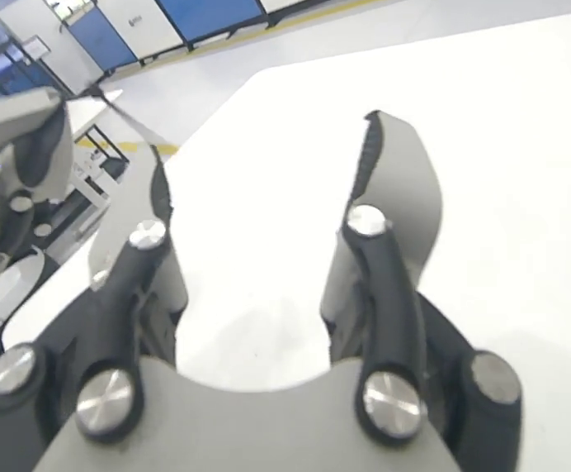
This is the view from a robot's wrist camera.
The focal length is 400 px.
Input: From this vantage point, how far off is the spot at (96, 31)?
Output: 3.509 m.
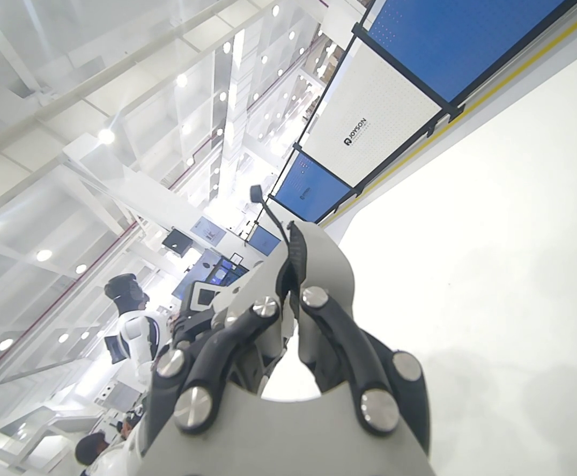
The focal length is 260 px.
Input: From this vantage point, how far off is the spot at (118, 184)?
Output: 5.048 m.
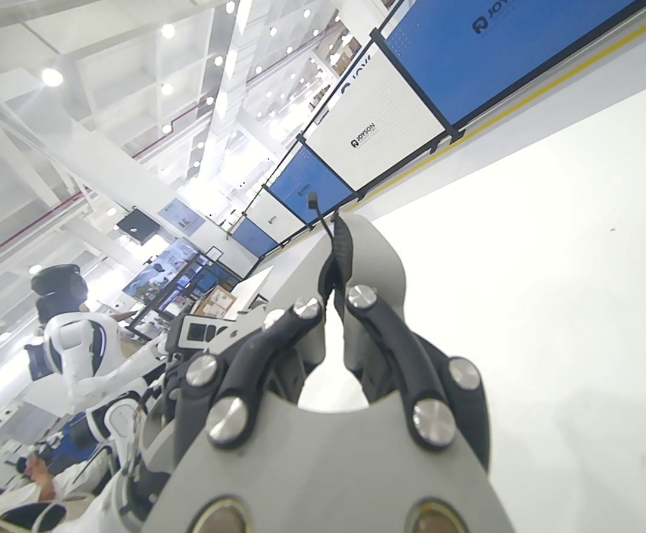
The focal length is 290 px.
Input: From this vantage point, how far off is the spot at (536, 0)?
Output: 1.297 m.
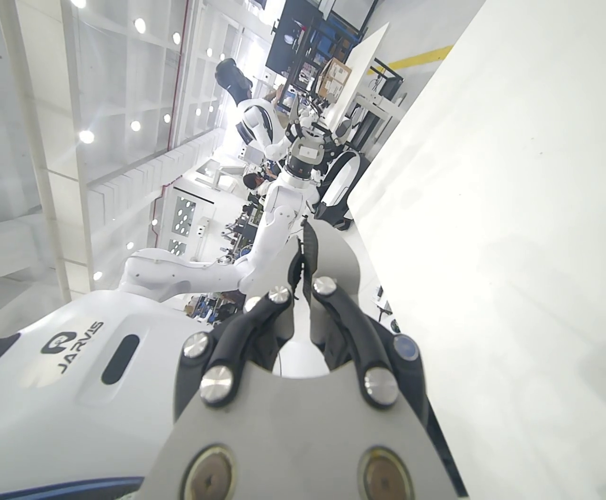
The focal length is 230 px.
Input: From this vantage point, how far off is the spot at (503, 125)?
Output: 0.301 m.
